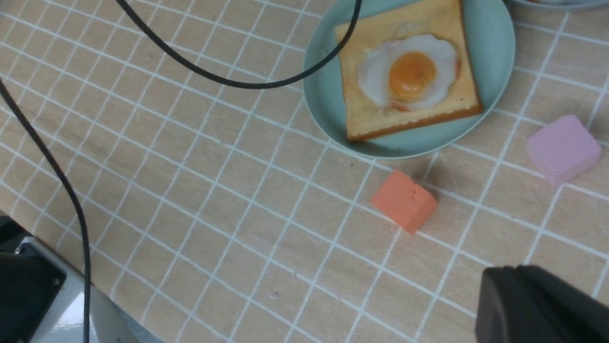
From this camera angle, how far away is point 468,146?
397 millimetres

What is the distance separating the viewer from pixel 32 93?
650 mm

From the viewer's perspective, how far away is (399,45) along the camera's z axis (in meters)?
0.424

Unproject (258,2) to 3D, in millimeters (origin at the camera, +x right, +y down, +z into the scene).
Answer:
(-50, -184, 538)

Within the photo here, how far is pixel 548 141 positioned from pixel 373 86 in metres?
0.150

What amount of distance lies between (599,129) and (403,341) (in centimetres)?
21.9

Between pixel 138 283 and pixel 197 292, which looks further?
pixel 138 283

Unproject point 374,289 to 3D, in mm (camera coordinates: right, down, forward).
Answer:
(57, 97, 393)

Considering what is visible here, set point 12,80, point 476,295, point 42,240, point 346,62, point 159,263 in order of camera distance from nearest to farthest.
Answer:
1. point 476,295
2. point 346,62
3. point 159,263
4. point 42,240
5. point 12,80

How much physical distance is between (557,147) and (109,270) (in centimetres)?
43.5

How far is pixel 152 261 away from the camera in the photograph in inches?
19.35

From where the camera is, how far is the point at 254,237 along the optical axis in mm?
453

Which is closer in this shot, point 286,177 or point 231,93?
point 286,177

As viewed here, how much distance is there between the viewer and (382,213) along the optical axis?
41.1 cm

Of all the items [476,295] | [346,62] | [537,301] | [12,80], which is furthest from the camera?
[12,80]

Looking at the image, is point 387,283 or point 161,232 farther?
point 161,232

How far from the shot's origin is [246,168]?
0.480 m

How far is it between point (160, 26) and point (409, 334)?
1.466 feet

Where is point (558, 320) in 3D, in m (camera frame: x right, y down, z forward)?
(0.047, 0.027, 0.088)

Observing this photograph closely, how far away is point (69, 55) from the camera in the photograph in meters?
0.642

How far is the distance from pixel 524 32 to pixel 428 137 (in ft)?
0.388

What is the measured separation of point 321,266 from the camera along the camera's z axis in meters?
0.418

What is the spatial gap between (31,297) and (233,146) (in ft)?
0.830
